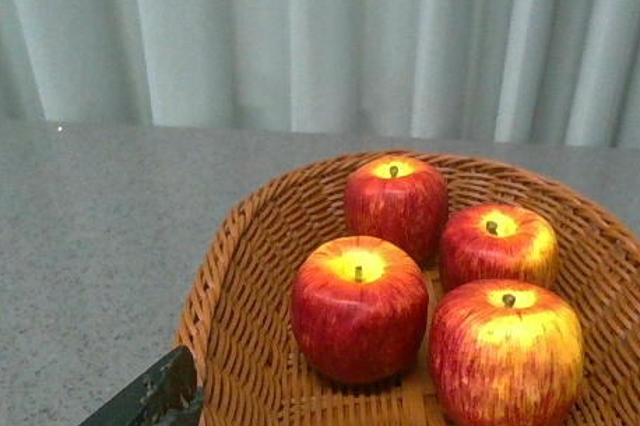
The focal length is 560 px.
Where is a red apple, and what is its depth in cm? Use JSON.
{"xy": [489, 239], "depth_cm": 30.6}
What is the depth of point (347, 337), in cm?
25.2
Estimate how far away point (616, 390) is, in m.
0.27
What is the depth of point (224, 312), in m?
0.27
